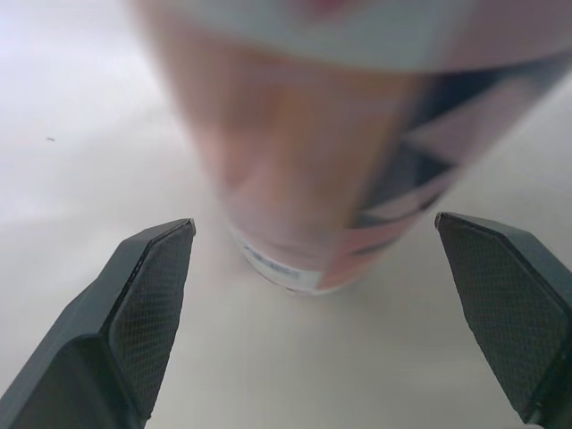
**Question:** Where along the depth axis is the point at [467, 254], counting from the camera?
(A) 15.9 cm
(B) 4.8 cm
(C) 8.7 cm
(D) 29.1 cm
**Answer:** C

**Question:** Where along the depth axis is the point at [500, 339], counting from the camera?
(A) 7.4 cm
(B) 3.9 cm
**Answer:** A

**Question:** Where along the depth axis is the point at [156, 386], counting from the camera?
(A) 68.1 cm
(B) 15.2 cm
(C) 32.2 cm
(D) 7.2 cm
**Answer:** D

**Question:** Where along the depth axis is the point at [469, 273], counting from the camera?
(A) 4.2 cm
(B) 17.8 cm
(C) 8.6 cm
(D) 36.6 cm
**Answer:** C

**Question:** Where along the depth axis is the point at [273, 296], counting from the camera?
(A) 18.1 cm
(B) 12.4 cm
**Answer:** B

**Question:** Where along the depth axis is the point at [121, 389], counting from the camera?
(A) 3.2 cm
(B) 0.8 cm
(C) 1.6 cm
(D) 6.2 cm
**Answer:** D

**Question:** Estimate depth: the point at [505, 375].
(A) 7.2 cm
(B) 4.2 cm
(C) 2.4 cm
(D) 1.4 cm
**Answer:** A

**Question:** Distance, the point at [273, 296] to the point at [156, 386]?
(A) 5.7 cm
(B) 10.0 cm
(C) 3.2 cm
**Answer:** A

